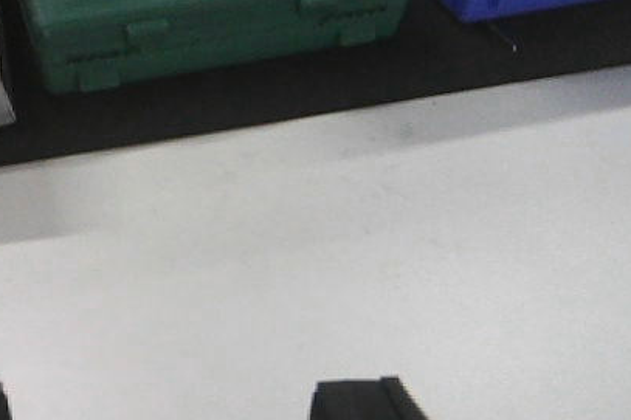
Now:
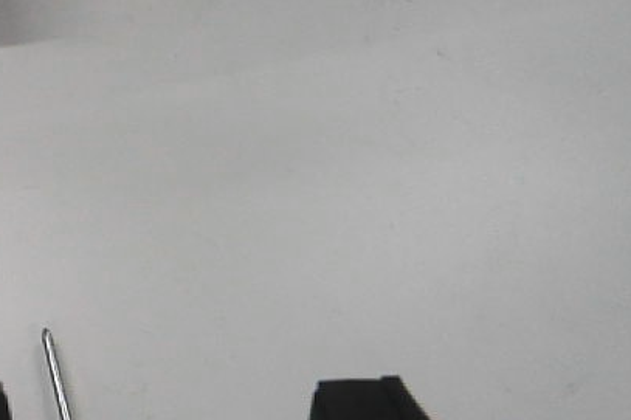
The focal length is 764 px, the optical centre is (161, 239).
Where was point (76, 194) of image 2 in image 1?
[106, 372]
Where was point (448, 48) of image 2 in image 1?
[440, 237]
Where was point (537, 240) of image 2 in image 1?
[533, 416]
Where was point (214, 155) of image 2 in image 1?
[231, 335]
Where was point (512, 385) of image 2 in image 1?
out of view
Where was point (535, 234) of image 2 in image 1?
[531, 410]
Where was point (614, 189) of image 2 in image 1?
[602, 367]
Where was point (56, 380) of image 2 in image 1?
out of view
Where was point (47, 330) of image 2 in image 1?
out of view
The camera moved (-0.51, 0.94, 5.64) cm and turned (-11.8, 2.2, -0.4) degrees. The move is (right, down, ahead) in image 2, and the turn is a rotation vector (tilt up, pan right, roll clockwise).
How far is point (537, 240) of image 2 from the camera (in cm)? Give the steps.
Match in image 1: (533, 416)
Lens distortion: small
Corrected for the turn = (533, 416) rotated by (11.8, -2.2, 0.4) degrees = (488, 256)
Disparity in x = 488 - 537 = -49 px
Pixels from centre = 488 - 161 = 327 px
Depth = (focal length * move right - pixels from centre * move ahead) / disparity = (764 * (-0.51) - 327 * 5.64) / (-49) = (-389.64 - 1844.28) / (-49) = -2233.92 / (-49) = 45.6 cm
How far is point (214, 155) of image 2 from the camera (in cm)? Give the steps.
Match in image 1: (231, 335)
Lens distortion: small
Corrected for the turn = (231, 335) rotated by (11.8, -2.2, 0.4) degrees = (201, 177)
Disparity in y = 177 - 155 = 22 px
Pixels from centre = 177 - 239 = -62 px
Depth = (focal length * move down - pixels from centre * move ahead) / disparity = (764 * 0.94 - (-62) * 5.64) / 22 = (718.16 - (-349.68)) / 22 = 1067.84 / 22 = 48.5 cm
